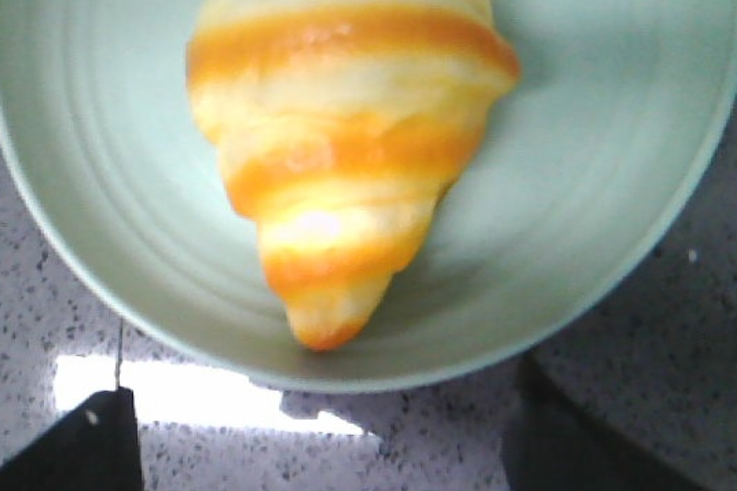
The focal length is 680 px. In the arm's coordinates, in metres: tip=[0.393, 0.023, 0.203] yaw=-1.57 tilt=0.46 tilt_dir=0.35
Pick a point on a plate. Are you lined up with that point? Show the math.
Plate: at (626, 25)
Where the gripper would land: (357, 390)
Offset right in the image ≈ 0.071 m
Offset up in the image ≈ 0.094 m
Image right, in the arm's axes = (cos(yaw), sin(yaw)) = (cos(-1.57), sin(-1.57)) = (0.001, -1.000)
Image up, in the arm's axes = (-sin(yaw), cos(yaw)) = (1.000, 0.001)
Move = offset right × image right + offset up × image up = 0.071 × (0.001, -1.000) + 0.094 × (1.000, 0.001) = (0.094, -0.071) m
Goal = tip + move = (0.393, 0.023) + (0.094, -0.071) = (0.487, -0.048) m
Distance to move = √(0.094² + (-0.071)²) = 0.118 m
Lined up (within 0.02 m)? 0.118 ≥ 0.02, so no
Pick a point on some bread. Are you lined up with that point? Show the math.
Bread: at (351, 65)
Where the gripper would land: (357, 390)
Offset right in the image ≈ 0.003 m
Offset up in the image ≈ 0.074 m
Image right, in the arm's axes = (cos(yaw), sin(yaw)) = (cos(-1.57), sin(-1.57)) = (0.001, -1.000)
Image up, in the arm's axes = (-sin(yaw), cos(yaw)) = (1.000, 0.001)
Move = offset right × image right + offset up × image up = 0.003 × (0.001, -1.000) + 0.074 × (1.000, 0.001) = (0.074, -0.003) m
Goal = tip + move = (0.393, 0.023) + (0.074, -0.003) = (0.467, 0.020) m
Distance to move = √(0.074² + (-0.003)²) = 0.074 m
Lined up (within 0.02 m)? 0.074 ≥ 0.02, so no
